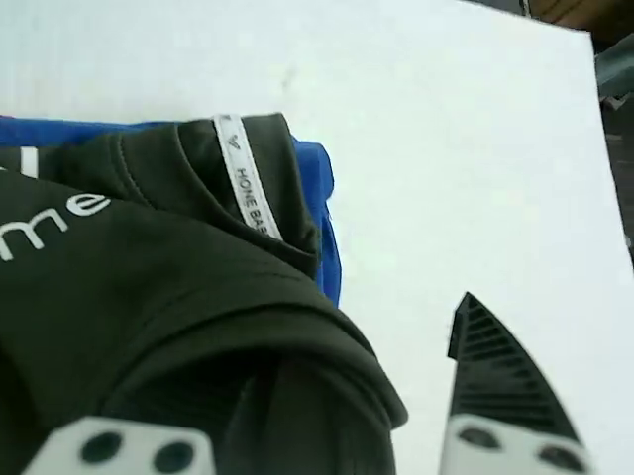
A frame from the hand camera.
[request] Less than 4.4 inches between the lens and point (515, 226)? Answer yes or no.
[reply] No.
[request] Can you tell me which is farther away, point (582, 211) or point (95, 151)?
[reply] Point (582, 211).
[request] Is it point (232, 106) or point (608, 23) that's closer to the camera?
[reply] Point (232, 106).
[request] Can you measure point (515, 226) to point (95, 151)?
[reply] Around 9 inches.
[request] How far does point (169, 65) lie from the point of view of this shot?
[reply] Around 9 inches.
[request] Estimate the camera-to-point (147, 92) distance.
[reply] Around 9 inches.
